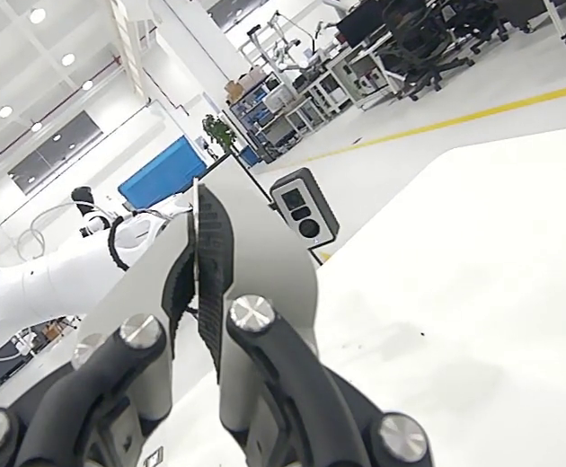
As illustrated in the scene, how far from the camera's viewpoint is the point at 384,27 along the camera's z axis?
558.8 centimetres

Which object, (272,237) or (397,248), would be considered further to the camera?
(397,248)

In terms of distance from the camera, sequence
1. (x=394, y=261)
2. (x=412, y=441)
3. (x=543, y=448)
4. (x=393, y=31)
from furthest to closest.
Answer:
(x=393, y=31), (x=394, y=261), (x=543, y=448), (x=412, y=441)

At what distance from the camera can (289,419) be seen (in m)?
0.076

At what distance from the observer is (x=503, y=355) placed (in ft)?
1.113

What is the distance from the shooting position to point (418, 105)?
16.290ft

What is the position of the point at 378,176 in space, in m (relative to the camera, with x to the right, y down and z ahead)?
(0.804, -0.474, 3.897)

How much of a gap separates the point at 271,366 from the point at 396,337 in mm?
379

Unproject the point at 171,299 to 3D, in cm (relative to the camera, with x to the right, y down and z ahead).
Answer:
(-2.5, 1.6, 9.8)

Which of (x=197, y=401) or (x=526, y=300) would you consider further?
(x=197, y=401)

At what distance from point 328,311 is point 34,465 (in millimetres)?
522

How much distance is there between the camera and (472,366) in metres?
0.349

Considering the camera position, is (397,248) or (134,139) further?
(134,139)

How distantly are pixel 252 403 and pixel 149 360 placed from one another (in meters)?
0.023

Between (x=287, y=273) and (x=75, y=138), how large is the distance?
7140 mm

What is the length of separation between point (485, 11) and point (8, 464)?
5.879 metres

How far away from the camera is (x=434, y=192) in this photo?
64.1 centimetres

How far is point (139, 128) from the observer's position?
642.1cm

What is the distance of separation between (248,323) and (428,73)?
5954mm

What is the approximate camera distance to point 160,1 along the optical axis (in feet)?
17.247

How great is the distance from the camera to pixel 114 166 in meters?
6.334

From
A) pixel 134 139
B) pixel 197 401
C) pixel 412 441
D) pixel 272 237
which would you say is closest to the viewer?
pixel 412 441

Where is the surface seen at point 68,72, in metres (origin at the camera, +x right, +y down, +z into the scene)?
(-3.306, -2.566, 6.151)
